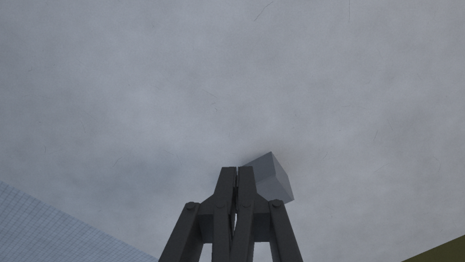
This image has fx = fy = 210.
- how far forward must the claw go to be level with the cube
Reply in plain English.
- Ignoring sideways offset, the cube is ahead of the fingertips along the approach axis by 1.7 cm.
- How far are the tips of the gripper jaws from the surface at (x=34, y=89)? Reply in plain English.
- Measured from the fingertips, the surface at (x=34, y=89) is 17.1 cm away.
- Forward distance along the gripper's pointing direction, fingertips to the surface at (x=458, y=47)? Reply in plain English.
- In the gripper's forward direction, the gap from the tips to the surface at (x=458, y=47) measures 5.1 cm.
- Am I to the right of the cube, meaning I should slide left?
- No
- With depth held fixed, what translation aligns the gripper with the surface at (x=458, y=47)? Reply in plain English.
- To aim the arm at the surface at (x=458, y=47), jog it 16.1 cm right and 7.9 cm up.
